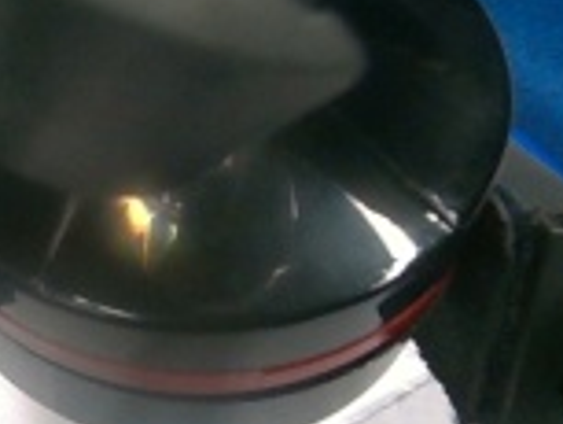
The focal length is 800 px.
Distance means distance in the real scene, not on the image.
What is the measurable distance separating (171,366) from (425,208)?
0.026m

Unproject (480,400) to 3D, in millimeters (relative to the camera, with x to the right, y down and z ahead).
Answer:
(19, 18, 87)

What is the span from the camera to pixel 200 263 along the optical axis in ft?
0.219

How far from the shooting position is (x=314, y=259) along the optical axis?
6.9cm

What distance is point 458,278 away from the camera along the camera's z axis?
90 millimetres

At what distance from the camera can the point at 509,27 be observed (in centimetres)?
19.8

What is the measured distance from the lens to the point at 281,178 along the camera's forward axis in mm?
71

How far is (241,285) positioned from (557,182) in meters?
0.037

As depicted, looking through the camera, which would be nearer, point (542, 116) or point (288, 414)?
point (288, 414)

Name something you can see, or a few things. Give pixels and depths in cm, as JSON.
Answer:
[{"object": "round black bottle", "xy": [207, 252], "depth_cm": 6.7}]

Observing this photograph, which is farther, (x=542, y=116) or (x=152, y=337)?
(x=542, y=116)

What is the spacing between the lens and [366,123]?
0.075 metres

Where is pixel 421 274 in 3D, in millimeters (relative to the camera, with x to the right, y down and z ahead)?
(11, 5, 73)

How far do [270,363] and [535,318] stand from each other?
0.025 m

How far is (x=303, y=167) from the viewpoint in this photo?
0.071m

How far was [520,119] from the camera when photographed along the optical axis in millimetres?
181

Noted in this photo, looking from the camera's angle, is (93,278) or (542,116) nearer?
(93,278)
